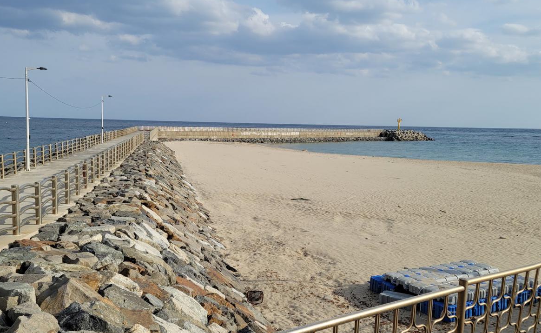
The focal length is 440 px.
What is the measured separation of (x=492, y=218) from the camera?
15.2 metres

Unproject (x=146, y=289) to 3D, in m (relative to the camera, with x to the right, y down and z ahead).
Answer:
(-1.40, 1.39, 4.98)

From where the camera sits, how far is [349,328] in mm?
6735

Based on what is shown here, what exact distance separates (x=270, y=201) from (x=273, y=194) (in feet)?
5.09

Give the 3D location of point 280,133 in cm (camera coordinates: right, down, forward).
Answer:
(174, -551, 7487)

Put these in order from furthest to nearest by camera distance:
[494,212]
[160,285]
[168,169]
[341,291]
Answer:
[168,169] > [494,212] > [341,291] > [160,285]

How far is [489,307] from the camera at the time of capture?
160 inches

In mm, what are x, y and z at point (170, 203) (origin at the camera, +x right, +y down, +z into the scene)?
(-2774, 1041, 12301)

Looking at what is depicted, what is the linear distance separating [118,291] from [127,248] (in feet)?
5.39

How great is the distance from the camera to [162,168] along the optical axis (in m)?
20.7

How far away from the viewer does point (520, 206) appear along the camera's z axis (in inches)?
686

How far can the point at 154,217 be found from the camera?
9.35 metres

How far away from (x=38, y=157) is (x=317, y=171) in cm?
1521

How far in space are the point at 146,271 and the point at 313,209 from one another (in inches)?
415

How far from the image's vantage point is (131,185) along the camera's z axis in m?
12.8

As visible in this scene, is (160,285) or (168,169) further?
(168,169)

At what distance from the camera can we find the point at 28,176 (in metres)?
16.4

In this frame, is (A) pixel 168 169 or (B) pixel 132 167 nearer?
(B) pixel 132 167

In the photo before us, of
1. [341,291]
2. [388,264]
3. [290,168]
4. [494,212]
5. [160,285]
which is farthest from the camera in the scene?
[290,168]

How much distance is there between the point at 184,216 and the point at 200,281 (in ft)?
17.8

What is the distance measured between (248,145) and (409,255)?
44142mm

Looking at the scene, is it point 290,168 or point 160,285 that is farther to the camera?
point 290,168

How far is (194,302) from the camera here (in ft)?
17.3
